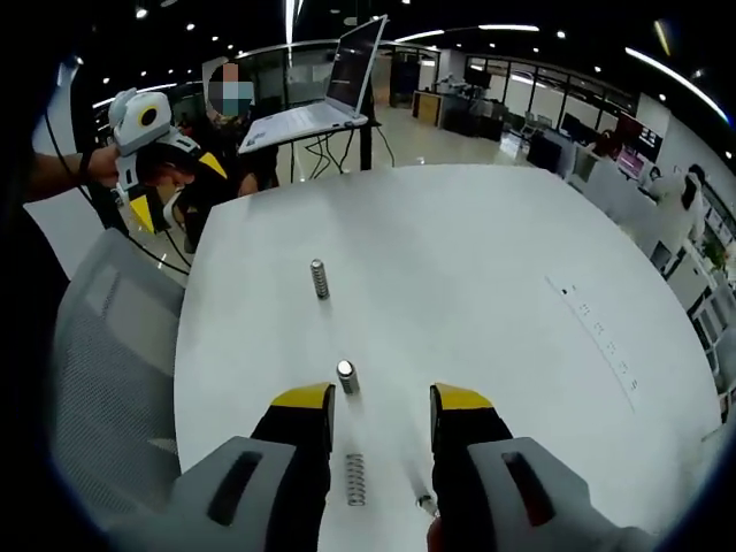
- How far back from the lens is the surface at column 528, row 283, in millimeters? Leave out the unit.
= 330
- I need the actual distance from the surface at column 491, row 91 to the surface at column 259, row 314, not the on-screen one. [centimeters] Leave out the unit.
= 648.3
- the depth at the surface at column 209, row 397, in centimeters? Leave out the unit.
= 20.3
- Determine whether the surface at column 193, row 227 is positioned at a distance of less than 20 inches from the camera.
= no
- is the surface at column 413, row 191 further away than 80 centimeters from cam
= no
